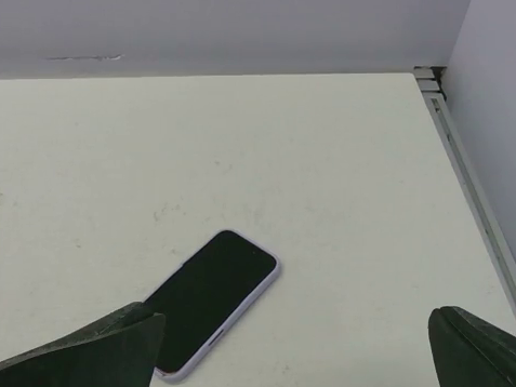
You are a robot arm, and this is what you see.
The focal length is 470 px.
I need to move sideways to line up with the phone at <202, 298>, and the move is 85 mm to the left.
